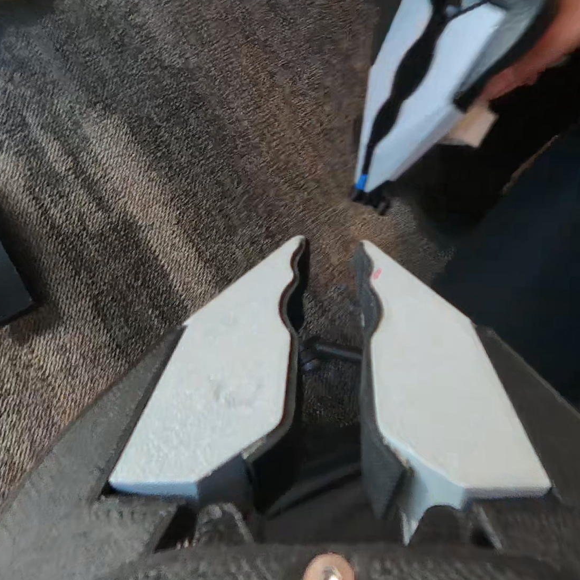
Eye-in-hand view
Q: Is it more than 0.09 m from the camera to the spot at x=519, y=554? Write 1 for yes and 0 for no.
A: 0
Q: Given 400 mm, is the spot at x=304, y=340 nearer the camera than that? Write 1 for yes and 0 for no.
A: 0
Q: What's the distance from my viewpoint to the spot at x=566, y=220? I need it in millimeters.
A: 321 mm
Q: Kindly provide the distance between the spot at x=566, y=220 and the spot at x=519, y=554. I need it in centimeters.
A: 34.3 cm
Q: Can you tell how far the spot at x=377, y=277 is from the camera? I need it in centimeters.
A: 10.9 cm
